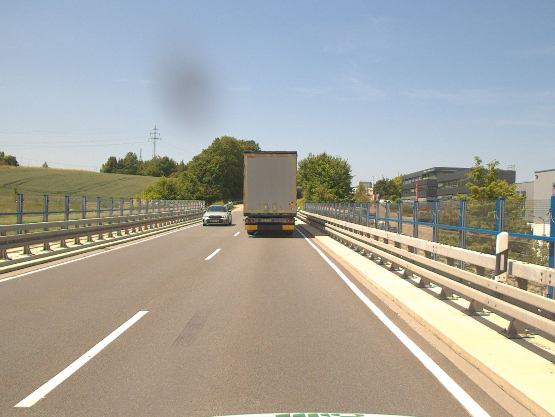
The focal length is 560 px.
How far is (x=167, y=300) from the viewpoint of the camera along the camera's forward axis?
927 centimetres

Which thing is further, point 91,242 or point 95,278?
point 91,242

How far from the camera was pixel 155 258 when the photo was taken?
1647cm

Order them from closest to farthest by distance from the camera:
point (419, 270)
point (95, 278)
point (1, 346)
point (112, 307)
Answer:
point (1, 346) < point (112, 307) < point (419, 270) < point (95, 278)

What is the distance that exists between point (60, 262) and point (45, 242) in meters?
1.09

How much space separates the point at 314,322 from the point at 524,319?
286 centimetres

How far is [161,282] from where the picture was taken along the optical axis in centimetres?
1148

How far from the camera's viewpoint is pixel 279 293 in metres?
10.1

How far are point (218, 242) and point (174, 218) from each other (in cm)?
1465

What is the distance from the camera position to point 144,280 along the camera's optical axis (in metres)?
11.7

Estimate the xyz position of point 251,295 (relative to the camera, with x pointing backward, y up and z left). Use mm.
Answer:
(-9931, -1471, 464)

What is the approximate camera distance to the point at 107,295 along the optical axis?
9.91m

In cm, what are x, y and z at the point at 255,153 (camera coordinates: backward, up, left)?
(-2615, 243, 104)

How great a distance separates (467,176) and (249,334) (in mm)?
20721

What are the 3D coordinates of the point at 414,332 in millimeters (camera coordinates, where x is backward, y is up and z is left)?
(-7116, -1501, -1746)

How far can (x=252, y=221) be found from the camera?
26.3m

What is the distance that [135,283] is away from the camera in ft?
37.0

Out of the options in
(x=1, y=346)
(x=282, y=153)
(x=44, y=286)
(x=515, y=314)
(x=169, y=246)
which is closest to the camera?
(x=515, y=314)

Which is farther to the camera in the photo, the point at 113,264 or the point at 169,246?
the point at 169,246

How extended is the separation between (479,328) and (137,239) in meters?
19.5

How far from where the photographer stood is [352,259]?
51.1 ft

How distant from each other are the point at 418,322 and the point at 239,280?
5060 millimetres

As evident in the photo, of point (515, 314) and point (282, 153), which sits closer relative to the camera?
point (515, 314)
